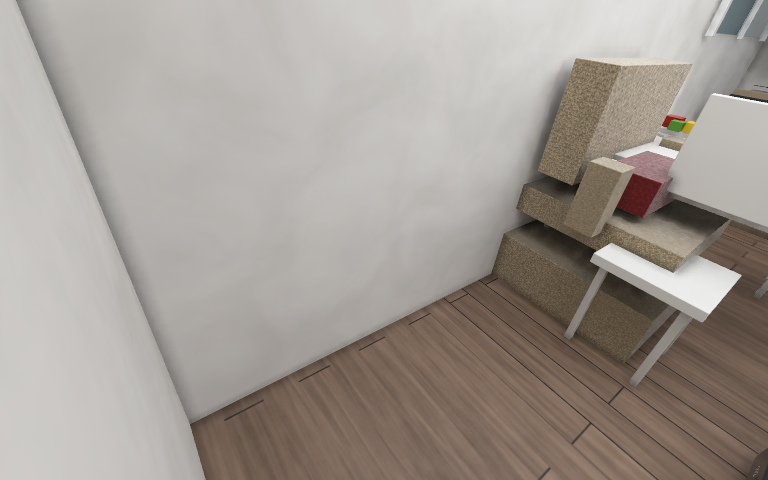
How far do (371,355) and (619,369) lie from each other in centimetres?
109.8

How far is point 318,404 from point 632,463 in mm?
1124

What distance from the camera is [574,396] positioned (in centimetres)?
143.5

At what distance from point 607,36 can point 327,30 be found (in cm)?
140.2

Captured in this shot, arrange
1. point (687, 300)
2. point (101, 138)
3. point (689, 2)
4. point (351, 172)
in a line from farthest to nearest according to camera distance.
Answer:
point (689, 2), point (687, 300), point (351, 172), point (101, 138)

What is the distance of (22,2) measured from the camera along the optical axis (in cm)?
55.6

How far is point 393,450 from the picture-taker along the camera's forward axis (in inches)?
47.45

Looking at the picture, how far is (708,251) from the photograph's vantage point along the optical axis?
8.149ft

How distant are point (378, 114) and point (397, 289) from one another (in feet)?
2.596

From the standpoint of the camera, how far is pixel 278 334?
126.5cm

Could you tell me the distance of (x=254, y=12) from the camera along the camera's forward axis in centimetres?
74.5

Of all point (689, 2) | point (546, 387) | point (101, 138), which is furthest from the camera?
point (689, 2)

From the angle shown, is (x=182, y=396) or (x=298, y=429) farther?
(x=298, y=429)

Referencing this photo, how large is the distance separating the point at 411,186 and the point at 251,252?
0.601m

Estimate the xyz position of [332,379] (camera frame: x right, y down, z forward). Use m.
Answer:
(-0.205, 0.555, 1.411)

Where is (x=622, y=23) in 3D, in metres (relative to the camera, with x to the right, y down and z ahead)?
(1.074, -0.975, 1.597)

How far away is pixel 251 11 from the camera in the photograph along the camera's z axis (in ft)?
2.430

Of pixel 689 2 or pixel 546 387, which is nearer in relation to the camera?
pixel 546 387

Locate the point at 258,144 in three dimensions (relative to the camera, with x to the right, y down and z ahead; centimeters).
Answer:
(-31.4, -23.9, 88.7)

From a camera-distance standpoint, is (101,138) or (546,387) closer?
(101,138)

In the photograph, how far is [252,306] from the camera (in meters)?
1.131

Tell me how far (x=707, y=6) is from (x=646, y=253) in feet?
5.650

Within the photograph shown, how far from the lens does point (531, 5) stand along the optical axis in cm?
120.9
